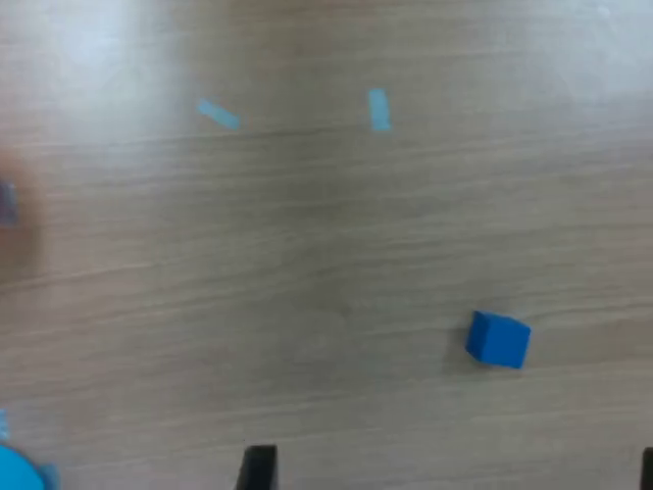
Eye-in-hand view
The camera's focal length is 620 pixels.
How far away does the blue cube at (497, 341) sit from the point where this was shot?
0.358 m.
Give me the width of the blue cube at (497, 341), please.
0.033 m.
